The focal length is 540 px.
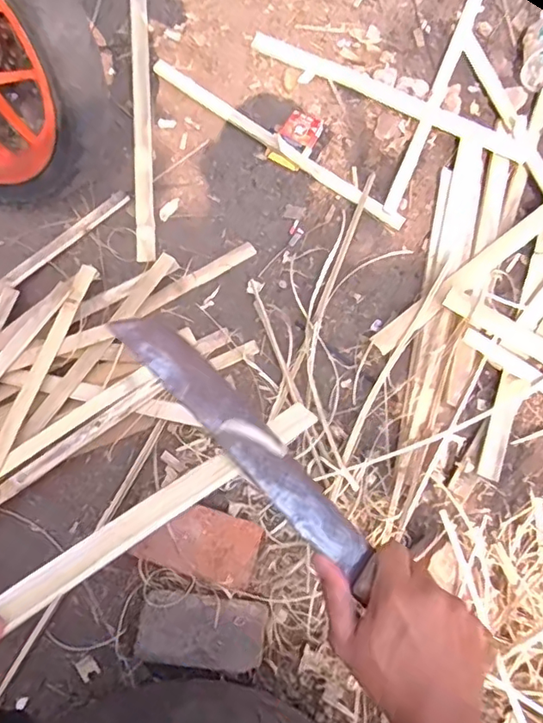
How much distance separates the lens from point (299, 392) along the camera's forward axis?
2.671ft

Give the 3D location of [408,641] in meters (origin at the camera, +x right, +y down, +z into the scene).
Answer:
(0.092, 0.189, 0.370)

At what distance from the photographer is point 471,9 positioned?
104.1 cm

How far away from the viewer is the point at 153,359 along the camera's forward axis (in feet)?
1.31

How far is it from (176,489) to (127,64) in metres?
0.89

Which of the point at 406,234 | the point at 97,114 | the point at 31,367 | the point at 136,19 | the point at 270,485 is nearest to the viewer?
the point at 270,485

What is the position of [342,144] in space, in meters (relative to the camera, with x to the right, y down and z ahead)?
(0.124, -0.379, 0.937)

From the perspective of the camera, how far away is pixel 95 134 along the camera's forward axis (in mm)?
719

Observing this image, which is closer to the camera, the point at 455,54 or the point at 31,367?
the point at 31,367

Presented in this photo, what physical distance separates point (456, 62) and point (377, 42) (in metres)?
0.15

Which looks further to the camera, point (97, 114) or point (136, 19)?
point (136, 19)

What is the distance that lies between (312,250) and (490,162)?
353mm

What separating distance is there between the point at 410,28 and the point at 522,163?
1.165 feet

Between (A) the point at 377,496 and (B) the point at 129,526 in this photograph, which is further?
(A) the point at 377,496

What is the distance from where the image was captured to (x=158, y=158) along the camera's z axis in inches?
36.41

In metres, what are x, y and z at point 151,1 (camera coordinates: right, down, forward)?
(-0.227, -0.682, 1.014)

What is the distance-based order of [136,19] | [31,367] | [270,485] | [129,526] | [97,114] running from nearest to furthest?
[129,526], [270,485], [97,114], [31,367], [136,19]

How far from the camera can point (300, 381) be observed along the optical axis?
0.82m

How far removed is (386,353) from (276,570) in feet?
1.14

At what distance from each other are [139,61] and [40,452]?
2.343ft

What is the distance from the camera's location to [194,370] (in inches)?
16.25

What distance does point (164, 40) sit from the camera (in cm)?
99.4

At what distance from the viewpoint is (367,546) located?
41.8cm
